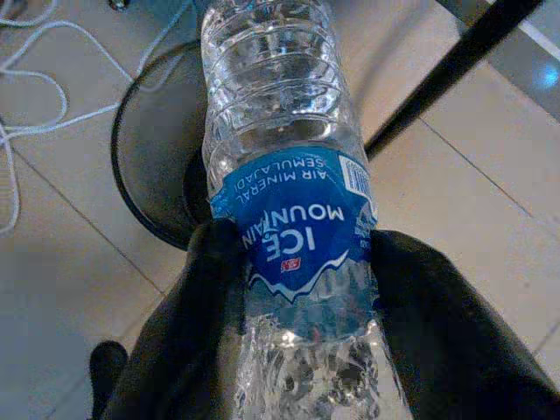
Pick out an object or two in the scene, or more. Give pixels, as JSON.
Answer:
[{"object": "clear plastic water bottle", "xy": [285, 176]}]

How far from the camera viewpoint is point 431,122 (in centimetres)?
70.3

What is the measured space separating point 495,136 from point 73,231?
0.827 metres

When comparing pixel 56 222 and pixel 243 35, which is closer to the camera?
pixel 243 35

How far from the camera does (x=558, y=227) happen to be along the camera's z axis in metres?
0.678

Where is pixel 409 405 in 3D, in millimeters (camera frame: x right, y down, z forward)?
(28, 44, 77)

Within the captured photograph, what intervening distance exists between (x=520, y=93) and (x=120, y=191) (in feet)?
2.491

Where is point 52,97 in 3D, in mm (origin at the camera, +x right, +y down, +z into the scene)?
(-434, -207, 673)

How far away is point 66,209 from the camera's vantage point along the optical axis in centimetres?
64.7

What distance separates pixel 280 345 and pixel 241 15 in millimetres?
116

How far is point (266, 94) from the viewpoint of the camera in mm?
121

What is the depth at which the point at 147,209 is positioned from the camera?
424 mm

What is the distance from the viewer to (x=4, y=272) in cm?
63.0

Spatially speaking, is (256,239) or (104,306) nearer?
(256,239)

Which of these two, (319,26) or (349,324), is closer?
(349,324)

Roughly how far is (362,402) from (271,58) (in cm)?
11.1

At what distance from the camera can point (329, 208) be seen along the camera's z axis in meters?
0.087

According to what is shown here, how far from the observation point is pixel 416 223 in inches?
26.50
